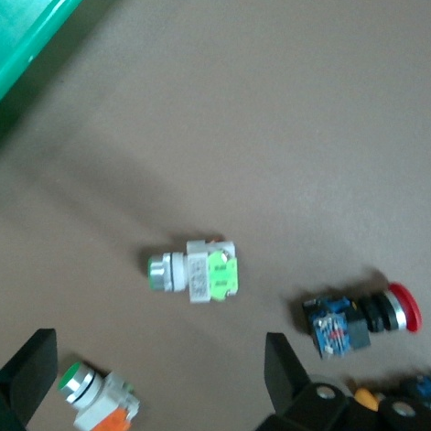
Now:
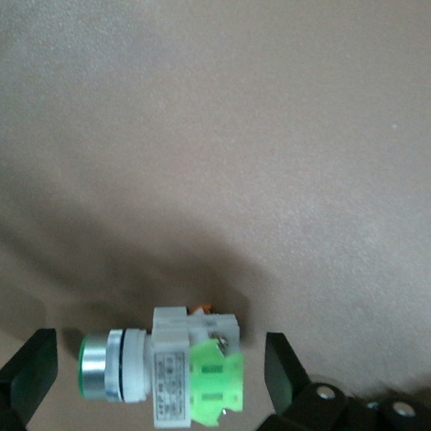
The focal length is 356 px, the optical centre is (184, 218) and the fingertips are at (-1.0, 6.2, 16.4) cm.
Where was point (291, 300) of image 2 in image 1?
[265, 234]
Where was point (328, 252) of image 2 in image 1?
[285, 205]
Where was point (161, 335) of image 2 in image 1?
[192, 252]
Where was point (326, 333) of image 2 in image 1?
[287, 253]
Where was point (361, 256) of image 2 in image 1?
[305, 207]
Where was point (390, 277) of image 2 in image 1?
[322, 219]
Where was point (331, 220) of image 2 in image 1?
[285, 186]
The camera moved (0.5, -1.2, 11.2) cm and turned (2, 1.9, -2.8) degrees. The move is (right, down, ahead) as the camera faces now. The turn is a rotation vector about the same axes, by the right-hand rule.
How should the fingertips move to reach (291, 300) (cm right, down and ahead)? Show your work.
Match in image 1: (265, 234)
Lens distortion: small
Corrected for the turn = (265, 234) rotated by (-2, -1.9, 2.8) degrees = (252, 250)
Parallax in y = 250 - 300 = -50 px
Pixels from centre = 250 - 218 = 32 px
Depth = (focal length * move down - pixels from centre * move ahead) / parallax = (356 * (-1.2) - 32 * 11.2) / (-50) = (-427.2 - 358.4) / (-50) = -785.6 / (-50) = 15.7 cm
Right of the camera = (x - centre x) * depth / focal length = (291 - 184) * 15.7 / 356 = 4.7 cm
Down from the camera = (y - centre y) * depth / focal length = (300 - 218) * 15.7 / 356 = 3.6 cm
From the fingertips = (right, down, depth) - fingertips = (4.7, 3.6, 15.7) - (-1.0, 6.2, 16.4) = (5.7, -2.6, -0.7) cm
Between the fingers? no
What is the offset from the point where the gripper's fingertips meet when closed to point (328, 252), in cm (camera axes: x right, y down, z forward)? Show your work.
Match in image 1: (285, 205)
Lens distortion: small
Corrected for the turn = (285, 205) rotated by (-2, -1.9, 2.8) degrees = (273, 222)
Parallax in x = 273 - 328 = -55 px
Pixels from centre = 273 - 184 = 89 px
Depth = (focal length * move right - pixels from centre * move ahead) / parallax = (356 * 0.5 - 89 * 11.2) / (-55) = (178 - 996.8) / (-55) = -818.8 / (-55) = 14.9 cm
Right of the camera = (x - centre x) * depth / focal length = (328 - 184) * 14.9 / 356 = 6.0 cm
Down from the camera = (y - centre y) * depth / focal length = (252 - 218) * 14.9 / 356 = 1.4 cm
From the fingertips = (right, down, depth) - fingertips = (6.0, 1.4, 14.9) - (-1.0, 6.2, 16.4) = (7.0, -4.8, -1.5) cm
Between the fingers? no
